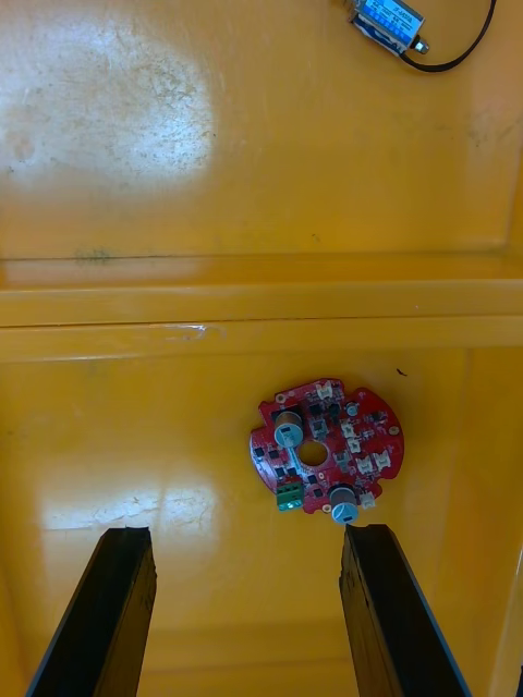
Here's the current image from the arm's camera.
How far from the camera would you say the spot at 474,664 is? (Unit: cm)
26.9 cm
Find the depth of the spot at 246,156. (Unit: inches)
8.6 in
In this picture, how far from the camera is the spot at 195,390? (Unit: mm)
253 mm
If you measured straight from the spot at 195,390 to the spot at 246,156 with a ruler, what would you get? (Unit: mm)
132 mm
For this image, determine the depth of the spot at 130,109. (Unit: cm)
20.9 cm
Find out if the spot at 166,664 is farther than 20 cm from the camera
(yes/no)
yes
